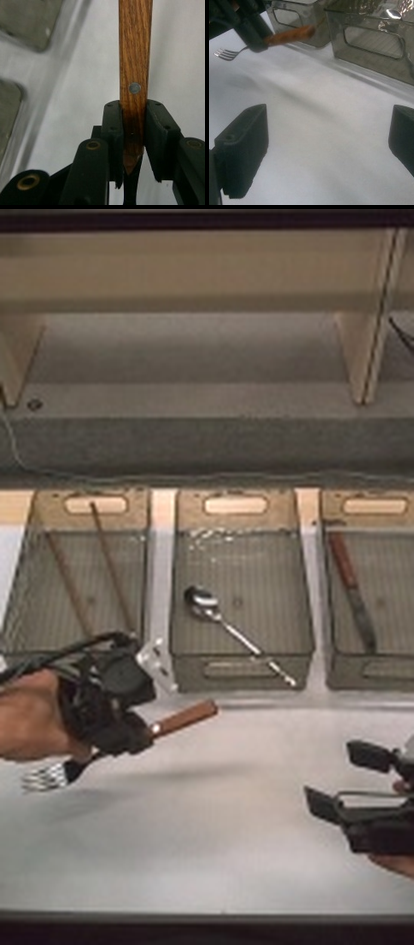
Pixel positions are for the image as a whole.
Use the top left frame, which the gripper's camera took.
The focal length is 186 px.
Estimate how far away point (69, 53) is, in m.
0.170
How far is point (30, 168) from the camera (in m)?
0.170
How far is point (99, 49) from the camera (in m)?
0.170
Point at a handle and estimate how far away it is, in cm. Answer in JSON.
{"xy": [134, 60], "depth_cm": 7.8}
